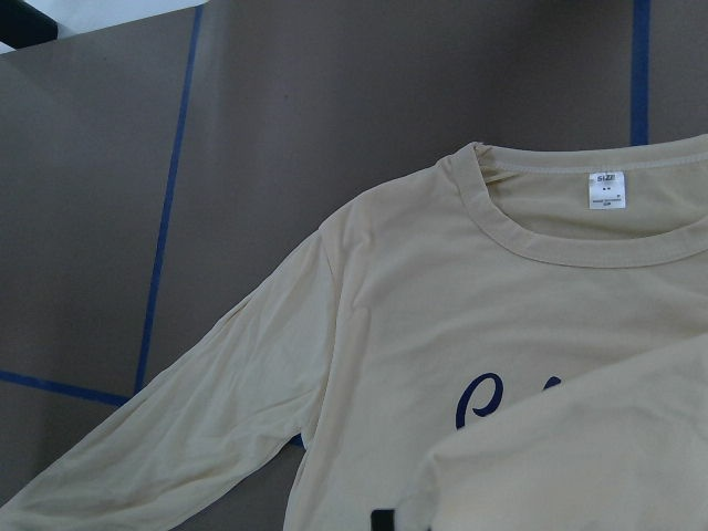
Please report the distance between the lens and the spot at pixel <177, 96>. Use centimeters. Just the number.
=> 51.1
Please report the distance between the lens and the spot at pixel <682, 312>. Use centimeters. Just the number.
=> 29.8
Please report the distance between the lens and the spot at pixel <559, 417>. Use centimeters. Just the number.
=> 24.7
